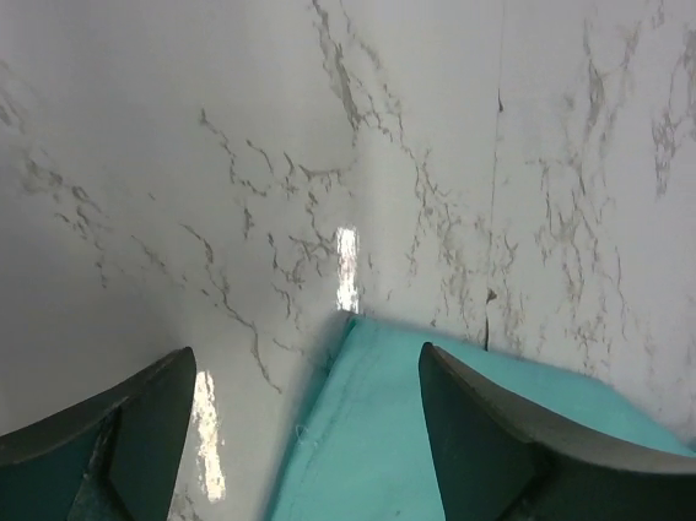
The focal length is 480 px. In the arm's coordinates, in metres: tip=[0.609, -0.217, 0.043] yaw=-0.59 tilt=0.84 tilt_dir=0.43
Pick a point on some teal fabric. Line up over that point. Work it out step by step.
Teal fabric: at (356, 520)
Spot straight below the gripper: (276, 340)
Offset right in the image ≈ 0.039 m
Offset up in the image ≈ -0.088 m
Image right, in the arm's axes = (cos(yaw), sin(yaw)) = (cos(-0.59), sin(-0.59)) = (0.831, -0.556)
Image up, in the arm's axes = (-sin(yaw), cos(yaw)) = (0.556, 0.831)
Move = offset right · image right + offset up · image up = 0.039 · (0.831, -0.556) + (-0.088) · (0.556, 0.831) = (-0.017, -0.095) m
New position = tip + move = (0.609, -0.217) + (-0.017, -0.095) = (0.592, -0.312) m
Distance to move = √((-0.017)² + (-0.095)²) = 0.097 m
Lined up before the move (within 0.02 m)? 0.097 ≥ 0.02, so no
